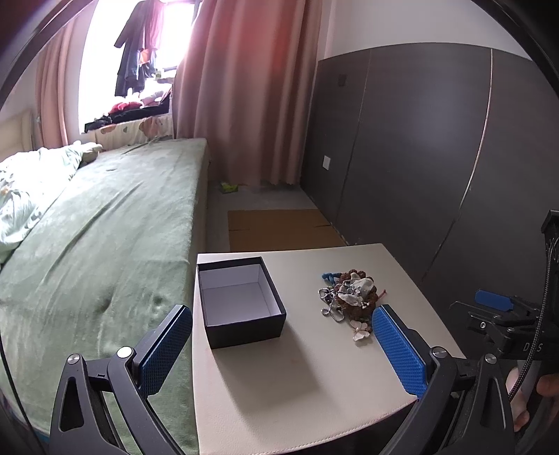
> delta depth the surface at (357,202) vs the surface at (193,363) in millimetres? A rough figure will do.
Around 895mm.
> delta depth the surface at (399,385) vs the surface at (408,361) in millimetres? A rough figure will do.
Around 159mm.
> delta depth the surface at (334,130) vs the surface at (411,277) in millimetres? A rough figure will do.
Around 472mm.
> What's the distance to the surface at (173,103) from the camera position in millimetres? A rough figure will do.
Around 1202mm.
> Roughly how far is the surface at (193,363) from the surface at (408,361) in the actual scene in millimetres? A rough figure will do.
Around 261mm.
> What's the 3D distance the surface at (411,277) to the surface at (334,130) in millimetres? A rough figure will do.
Around 1021mm.
